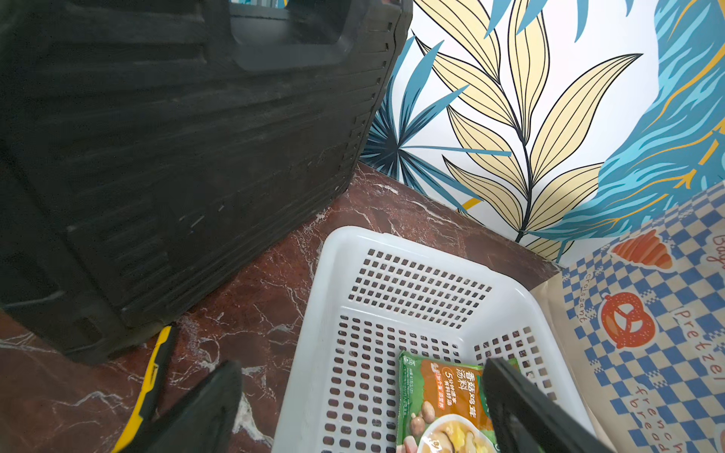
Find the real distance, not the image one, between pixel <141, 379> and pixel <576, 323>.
0.465 metres.
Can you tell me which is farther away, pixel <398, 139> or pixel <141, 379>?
Pixel <398, 139>.
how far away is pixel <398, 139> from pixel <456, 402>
0.442 metres.
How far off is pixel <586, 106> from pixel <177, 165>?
0.585 metres.
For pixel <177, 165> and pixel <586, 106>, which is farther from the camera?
Pixel <586, 106>.
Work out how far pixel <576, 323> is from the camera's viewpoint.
0.311 metres.
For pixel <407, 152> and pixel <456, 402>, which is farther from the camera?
Pixel <407, 152>.
